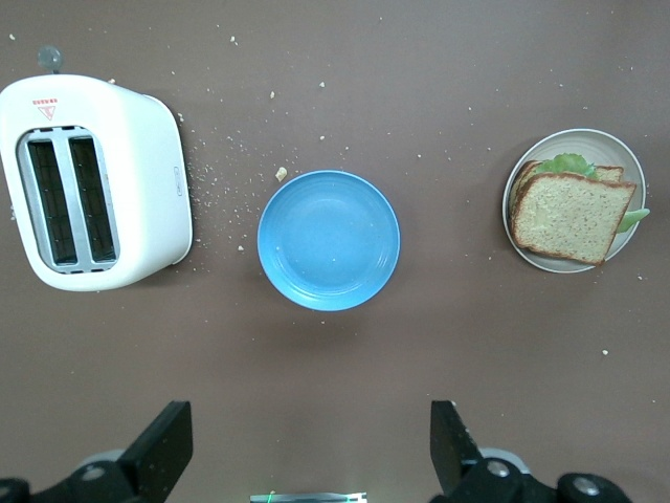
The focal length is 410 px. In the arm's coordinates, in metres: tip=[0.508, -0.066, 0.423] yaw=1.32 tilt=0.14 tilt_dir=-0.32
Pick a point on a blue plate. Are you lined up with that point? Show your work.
Blue plate: pixel (329, 233)
Where the gripper would land: (333, 231)
Error right in the image ≈ -0.007 m
Error up in the image ≈ -0.002 m
Image right, in the arm's axes = (cos(yaw), sin(yaw)) = (cos(1.32), sin(1.32)) = (0.248, 0.969)
Image up, in the arm's axes = (-sin(yaw), cos(yaw)) = (-0.969, 0.248)
Move = error right * image right + error up * image up = -0.007 * (0.248, 0.969) + (-0.002) * (-0.969, 0.248) = (0.000, -0.007) m
New position = tip + move = (0.508, -0.066) + (0.000, -0.007) = (0.508, -0.073) m
Distance to move = sqrt(0.000^2 + (-0.007)^2) = 0.007 m
Lined up (within 0.02 m)? 0.007 < 0.02, so yes
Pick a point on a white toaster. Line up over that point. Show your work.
White toaster: pixel (91, 147)
Where the gripper would land: (333, 231)
Error right in the image ≈ -0.255 m
Error up in the image ≈ 0.120 m
Image right, in the arm's axes = (cos(yaw), sin(yaw)) = (cos(1.32), sin(1.32)) = (0.248, 0.969)
Image up, in the arm's axes = (-sin(yaw), cos(yaw)) = (-0.969, 0.248)
Move = error right * image right + error up * image up = -0.255 * (0.248, 0.969) + 0.120 * (-0.969, 0.248) = (-0.180, -0.217) m
New position = tip + move = (0.508, -0.066) + (-0.180, -0.217) = (0.328, -0.283) m
Distance to move = sqrt((-0.180)^2 + (-0.217)^2) = 0.282 m
Already lined up (within 0.02 m)? 0.282 >= 0.02, so no
